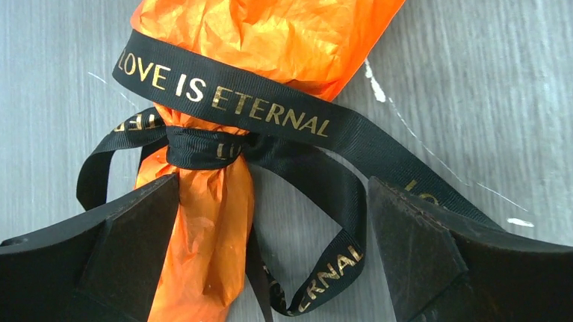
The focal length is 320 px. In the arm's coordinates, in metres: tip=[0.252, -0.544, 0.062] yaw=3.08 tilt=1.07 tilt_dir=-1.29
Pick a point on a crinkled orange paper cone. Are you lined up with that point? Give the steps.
Crinkled orange paper cone: pixel (288, 19)
Spot straight below the gripper: (298, 182)
Error right in the picture: about 0.019 m, after correcting for the viewing angle (in raw pixels, the point is left of the landing spot)
Error up in the picture: about 0.066 m
Picture right, in the arm's axes = (cos(yaw), sin(yaw)) = (cos(3.08), sin(3.08)) = (-0.998, 0.062)
Picture up, in the arm's axes = (-sin(yaw), cos(yaw)) = (-0.062, -0.998)
Move = error right * picture right + error up * picture up = 0.019 * (-0.998, 0.062) + 0.066 * (-0.062, -0.998) = (-0.023, -0.065) m
New position = tip + move = (0.252, -0.544) + (-0.023, -0.065) = (0.229, -0.609) m
Length of the move = sqrt((-0.023)^2 + (-0.065)^2) = 0.069 m
Lined up (within 0.02 m)? 0.069 >= 0.02, so no
